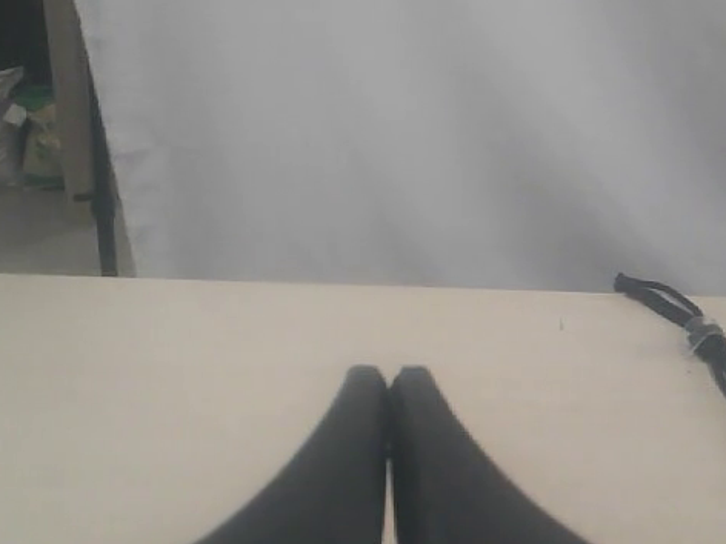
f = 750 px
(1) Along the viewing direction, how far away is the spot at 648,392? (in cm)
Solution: 56.5 cm
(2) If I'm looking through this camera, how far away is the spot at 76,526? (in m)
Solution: 0.414 m
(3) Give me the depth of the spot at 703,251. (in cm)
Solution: 79.0 cm
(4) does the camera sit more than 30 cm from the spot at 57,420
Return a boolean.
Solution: True
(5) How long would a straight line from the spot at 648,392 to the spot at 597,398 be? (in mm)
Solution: 44 mm
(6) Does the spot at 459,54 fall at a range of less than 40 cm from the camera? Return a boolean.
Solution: False
